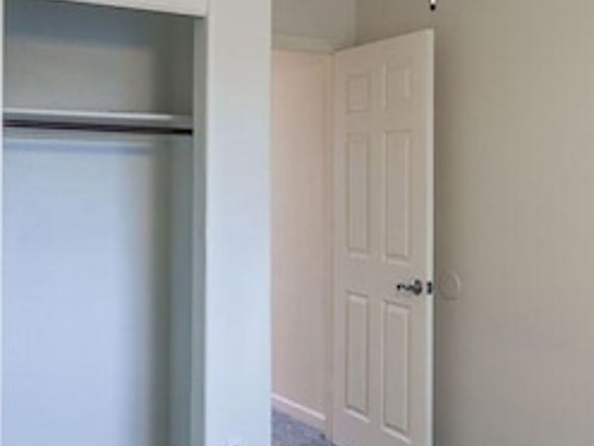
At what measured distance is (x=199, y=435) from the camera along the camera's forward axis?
309 centimetres

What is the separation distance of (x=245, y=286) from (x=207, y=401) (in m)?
0.47

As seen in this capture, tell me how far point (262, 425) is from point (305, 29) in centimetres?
203

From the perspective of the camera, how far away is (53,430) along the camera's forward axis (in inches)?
137

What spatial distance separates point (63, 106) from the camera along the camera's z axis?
3.39m

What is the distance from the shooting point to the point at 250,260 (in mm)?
3135

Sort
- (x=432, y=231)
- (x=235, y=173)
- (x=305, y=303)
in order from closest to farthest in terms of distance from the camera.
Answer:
(x=235, y=173) → (x=432, y=231) → (x=305, y=303)

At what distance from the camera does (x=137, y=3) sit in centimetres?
284

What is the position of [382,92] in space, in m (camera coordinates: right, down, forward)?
(0.41, -0.64, 3.82)

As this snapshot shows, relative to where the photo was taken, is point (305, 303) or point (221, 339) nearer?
point (221, 339)

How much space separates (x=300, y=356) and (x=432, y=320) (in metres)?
1.16

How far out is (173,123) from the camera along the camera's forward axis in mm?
3385

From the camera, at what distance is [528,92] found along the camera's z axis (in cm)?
338

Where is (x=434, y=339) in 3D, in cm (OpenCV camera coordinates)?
(65, 55, 387)

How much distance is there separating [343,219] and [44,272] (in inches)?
60.9

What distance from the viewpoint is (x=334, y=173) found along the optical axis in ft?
13.7

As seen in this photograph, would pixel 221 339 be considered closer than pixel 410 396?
Yes

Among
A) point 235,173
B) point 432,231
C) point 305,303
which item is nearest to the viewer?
point 235,173

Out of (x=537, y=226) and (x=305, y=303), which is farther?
(x=305, y=303)

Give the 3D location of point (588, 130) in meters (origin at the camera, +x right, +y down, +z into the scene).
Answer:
(1.14, -0.37, 3.16)

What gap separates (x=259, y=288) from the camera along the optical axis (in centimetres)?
317

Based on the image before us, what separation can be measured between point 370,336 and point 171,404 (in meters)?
1.03

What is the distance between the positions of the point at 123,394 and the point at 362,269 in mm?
1317
